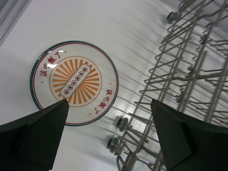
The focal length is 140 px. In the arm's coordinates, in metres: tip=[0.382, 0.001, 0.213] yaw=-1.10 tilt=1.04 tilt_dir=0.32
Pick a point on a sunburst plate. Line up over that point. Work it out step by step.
Sunburst plate: at (75, 84)
Where the gripper would land: (92, 105)
Error right in the picture ~ -0.041 m
Error up in the picture ~ 0.051 m
Picture right, in the arm's axes = (cos(yaw), sin(yaw)) = (cos(-1.10), sin(-1.10)) = (0.454, -0.891)
Picture up, in the arm's axes = (-sin(yaw), cos(yaw)) = (0.891, 0.454)
Move = error right * picture right + error up * picture up = -0.041 * (0.454, -0.891) + 0.051 * (0.891, 0.454) = (0.027, 0.060) m
New position = tip + move = (0.382, 0.001) + (0.027, 0.060) = (0.409, 0.061) m
Length of the move = sqrt(0.027**2 + 0.060**2) = 0.066 m
Lined up before the move (within 0.02 m)? 0.066 >= 0.02, so no
